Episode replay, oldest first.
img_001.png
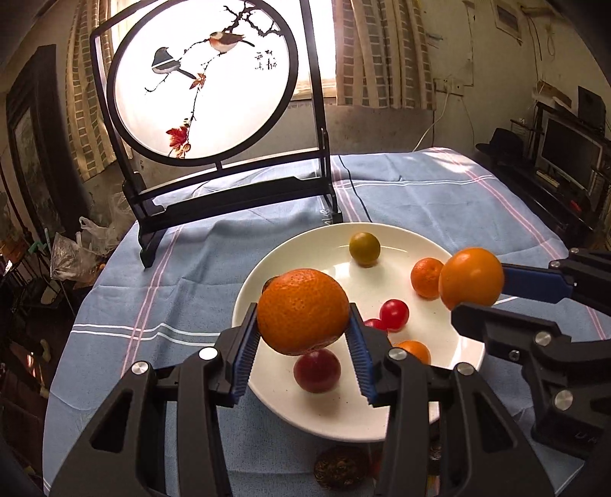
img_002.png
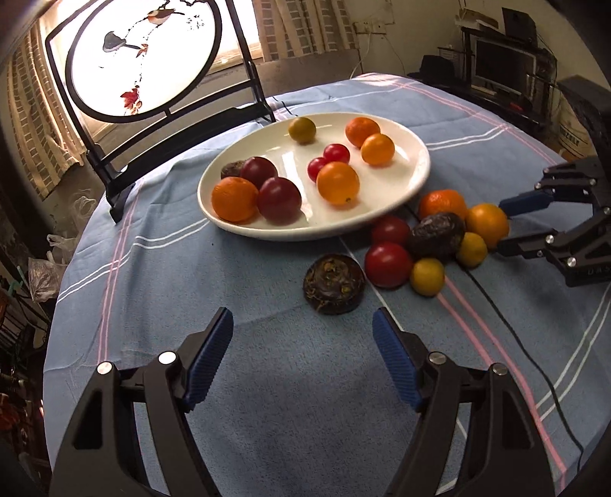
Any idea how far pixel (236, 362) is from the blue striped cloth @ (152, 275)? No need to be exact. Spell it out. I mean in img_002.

Fourteen centimetres

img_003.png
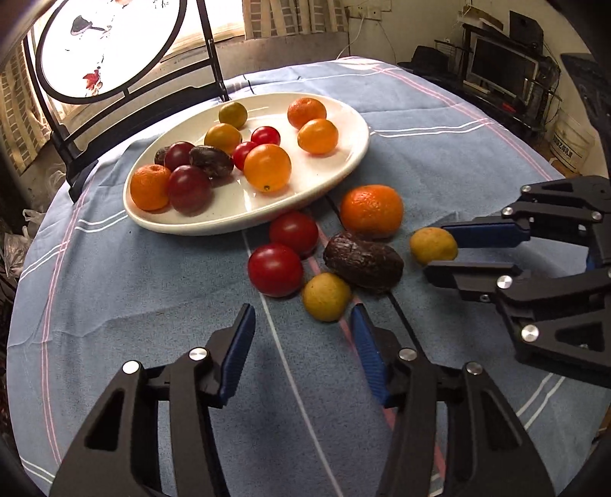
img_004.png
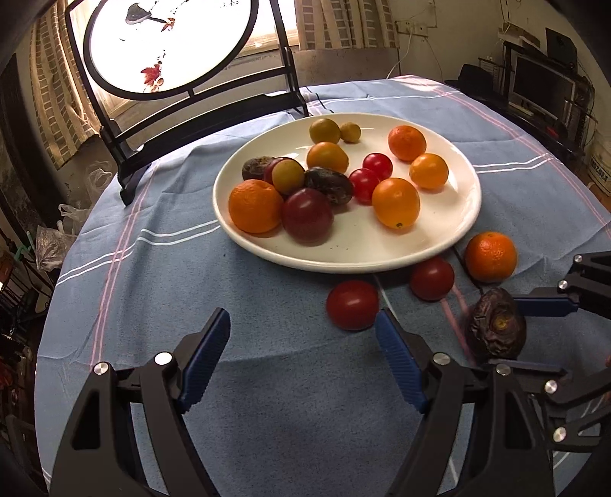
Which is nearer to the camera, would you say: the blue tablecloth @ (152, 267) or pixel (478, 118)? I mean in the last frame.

The blue tablecloth @ (152, 267)

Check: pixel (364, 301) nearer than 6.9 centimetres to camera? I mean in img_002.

No

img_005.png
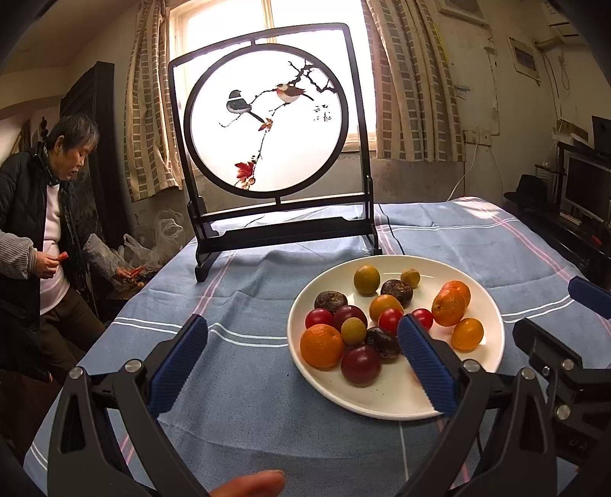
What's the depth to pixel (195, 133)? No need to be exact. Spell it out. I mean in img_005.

Thirty-six centimetres

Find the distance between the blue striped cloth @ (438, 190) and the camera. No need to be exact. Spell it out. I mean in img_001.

Forty-one centimetres

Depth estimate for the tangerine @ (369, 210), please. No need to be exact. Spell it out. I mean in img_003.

Fourteen centimetres

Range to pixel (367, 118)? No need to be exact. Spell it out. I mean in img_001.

Ninety-two centimetres

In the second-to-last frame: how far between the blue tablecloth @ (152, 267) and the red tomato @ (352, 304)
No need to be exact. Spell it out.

Nineteen centimetres

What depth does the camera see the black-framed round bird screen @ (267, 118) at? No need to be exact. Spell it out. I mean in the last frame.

Thirty-seven centimetres

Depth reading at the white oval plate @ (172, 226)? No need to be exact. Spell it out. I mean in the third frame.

Fourteen centimetres

